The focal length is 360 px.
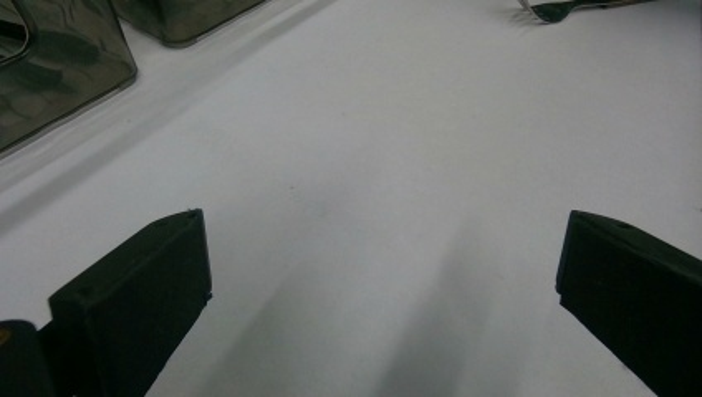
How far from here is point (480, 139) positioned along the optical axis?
18.3 cm

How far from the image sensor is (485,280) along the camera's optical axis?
0.14m

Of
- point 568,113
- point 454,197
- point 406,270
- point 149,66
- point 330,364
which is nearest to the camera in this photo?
point 330,364

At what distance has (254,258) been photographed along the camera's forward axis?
13.1cm

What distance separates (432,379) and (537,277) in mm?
61

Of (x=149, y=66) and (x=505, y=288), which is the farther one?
(x=149, y=66)

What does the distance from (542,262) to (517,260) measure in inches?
0.43

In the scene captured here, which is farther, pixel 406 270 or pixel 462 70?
pixel 462 70

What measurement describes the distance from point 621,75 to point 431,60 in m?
0.13

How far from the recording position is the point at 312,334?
4.66 inches

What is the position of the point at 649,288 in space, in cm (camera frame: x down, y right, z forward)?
(1.7, 5.5, 6.5)

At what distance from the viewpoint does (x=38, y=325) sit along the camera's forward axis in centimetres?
10.6

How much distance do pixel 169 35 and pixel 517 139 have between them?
0.619ft

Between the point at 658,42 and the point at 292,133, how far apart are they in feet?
0.95

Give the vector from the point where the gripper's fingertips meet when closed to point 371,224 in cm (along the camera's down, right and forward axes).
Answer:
(0.3, -0.1, 3.2)

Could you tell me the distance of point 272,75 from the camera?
0.19 m

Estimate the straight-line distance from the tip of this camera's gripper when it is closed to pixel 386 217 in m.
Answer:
0.04

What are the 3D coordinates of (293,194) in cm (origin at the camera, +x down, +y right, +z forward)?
(-0.2, -2.4, 14.9)

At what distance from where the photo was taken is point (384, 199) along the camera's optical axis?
0.504 ft

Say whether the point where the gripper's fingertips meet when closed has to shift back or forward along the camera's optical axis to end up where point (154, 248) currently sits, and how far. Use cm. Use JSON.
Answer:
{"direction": "back", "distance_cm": 5.0}

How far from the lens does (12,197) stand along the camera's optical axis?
0.13m

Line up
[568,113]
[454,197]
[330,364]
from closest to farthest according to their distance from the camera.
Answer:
[330,364], [454,197], [568,113]

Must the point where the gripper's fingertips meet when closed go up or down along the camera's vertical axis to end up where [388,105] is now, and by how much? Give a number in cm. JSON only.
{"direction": "up", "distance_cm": 5.7}

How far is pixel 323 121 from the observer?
17.6 cm

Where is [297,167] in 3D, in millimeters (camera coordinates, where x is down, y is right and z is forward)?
(-13, -24, 157)

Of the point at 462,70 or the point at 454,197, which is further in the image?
the point at 462,70

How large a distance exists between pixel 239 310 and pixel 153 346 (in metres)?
0.06
